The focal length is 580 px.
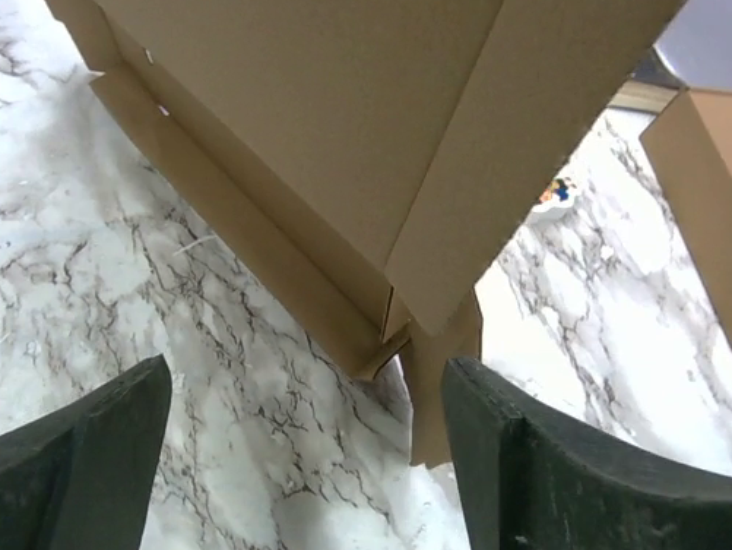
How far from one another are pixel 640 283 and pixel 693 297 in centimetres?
3.8

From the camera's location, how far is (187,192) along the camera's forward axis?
1.040 feet

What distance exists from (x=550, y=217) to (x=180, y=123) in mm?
239

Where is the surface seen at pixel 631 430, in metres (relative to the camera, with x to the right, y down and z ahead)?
(0.147, 0.086, 0.323)

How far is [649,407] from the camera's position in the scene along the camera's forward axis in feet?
1.09

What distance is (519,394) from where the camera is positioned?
0.377 ft

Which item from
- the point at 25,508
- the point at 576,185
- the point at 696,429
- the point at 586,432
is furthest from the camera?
the point at 576,185

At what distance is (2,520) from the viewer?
6.8 cm

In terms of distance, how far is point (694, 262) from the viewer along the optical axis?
1.322 ft

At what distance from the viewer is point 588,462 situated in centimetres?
8.0

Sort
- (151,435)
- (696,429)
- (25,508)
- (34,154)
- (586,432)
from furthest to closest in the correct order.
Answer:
(696,429) → (34,154) → (151,435) → (586,432) → (25,508)

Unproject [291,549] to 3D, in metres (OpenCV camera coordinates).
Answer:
(-0.033, 0.121, 0.246)

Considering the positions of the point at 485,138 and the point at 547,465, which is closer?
the point at 547,465

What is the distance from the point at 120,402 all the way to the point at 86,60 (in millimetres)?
298

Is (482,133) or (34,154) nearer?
(482,133)

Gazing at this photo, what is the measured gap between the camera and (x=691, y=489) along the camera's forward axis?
6.5 cm

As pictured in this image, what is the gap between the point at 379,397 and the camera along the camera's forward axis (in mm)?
294

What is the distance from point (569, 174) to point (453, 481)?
242 millimetres

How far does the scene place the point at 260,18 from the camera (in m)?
0.15

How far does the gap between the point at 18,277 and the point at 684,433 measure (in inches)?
14.52

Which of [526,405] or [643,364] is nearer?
[526,405]

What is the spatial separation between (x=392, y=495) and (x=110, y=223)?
8.02 inches

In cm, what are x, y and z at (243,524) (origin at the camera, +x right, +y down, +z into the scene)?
(-5.4, 11.0, 24.6)
